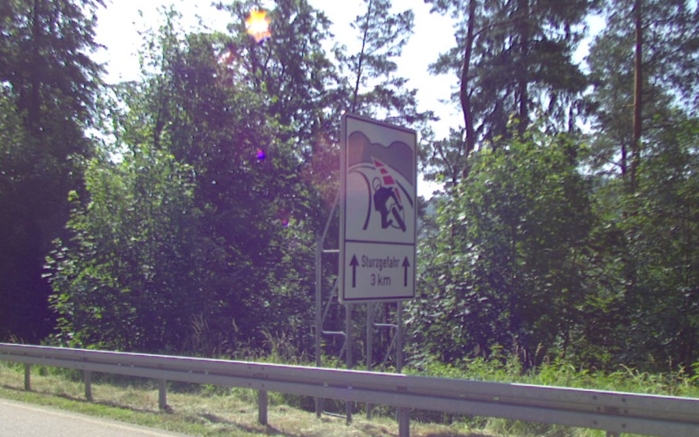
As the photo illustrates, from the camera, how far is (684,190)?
63.7ft

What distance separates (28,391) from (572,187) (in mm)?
10820

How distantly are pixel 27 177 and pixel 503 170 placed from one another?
57.1ft

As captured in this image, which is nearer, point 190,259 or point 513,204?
point 513,204

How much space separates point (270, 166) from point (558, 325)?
1071 cm

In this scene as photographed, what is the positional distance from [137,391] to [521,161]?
30.5 feet

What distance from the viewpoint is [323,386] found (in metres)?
7.19

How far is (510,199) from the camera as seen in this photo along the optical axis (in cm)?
1557

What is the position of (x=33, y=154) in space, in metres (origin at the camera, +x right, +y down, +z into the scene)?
(-11.83, -2.33, 25.18)

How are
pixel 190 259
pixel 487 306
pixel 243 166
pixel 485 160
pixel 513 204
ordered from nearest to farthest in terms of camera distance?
pixel 487 306 < pixel 513 204 < pixel 485 160 < pixel 190 259 < pixel 243 166

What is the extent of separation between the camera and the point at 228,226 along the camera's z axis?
753 inches

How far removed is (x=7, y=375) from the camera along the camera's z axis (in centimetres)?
1278

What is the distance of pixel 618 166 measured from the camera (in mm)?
36330

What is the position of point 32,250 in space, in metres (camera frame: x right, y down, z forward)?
(-11.38, 1.10, 23.85)

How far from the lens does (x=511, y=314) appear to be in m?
14.7

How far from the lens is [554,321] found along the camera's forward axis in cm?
1385

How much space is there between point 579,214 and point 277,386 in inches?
347

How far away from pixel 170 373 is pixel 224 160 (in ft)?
37.7

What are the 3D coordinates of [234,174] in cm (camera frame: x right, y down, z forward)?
(-321, -119, 1909)

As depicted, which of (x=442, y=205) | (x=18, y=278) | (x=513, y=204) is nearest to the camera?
(x=513, y=204)

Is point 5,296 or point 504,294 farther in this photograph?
point 5,296

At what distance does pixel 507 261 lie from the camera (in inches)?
581

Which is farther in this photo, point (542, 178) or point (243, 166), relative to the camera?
point (243, 166)
